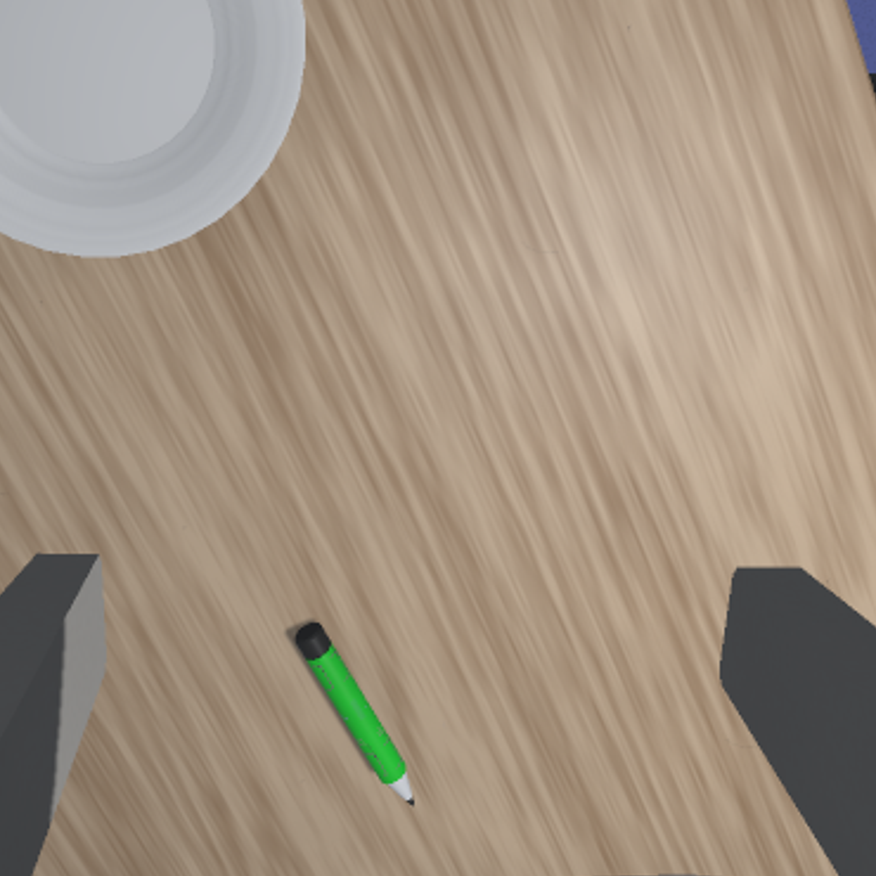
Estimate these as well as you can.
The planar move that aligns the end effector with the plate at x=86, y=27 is 107 millimetres left and 78 millimetres up.
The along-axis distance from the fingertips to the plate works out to 309 millimetres.
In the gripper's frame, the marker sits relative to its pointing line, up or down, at 232 millimetres down.
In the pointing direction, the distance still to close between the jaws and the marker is 299 millimetres.
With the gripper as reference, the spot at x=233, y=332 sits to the left.
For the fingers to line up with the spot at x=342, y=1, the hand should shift 4 millimetres left.
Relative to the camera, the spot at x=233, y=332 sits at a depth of 417 millimetres.
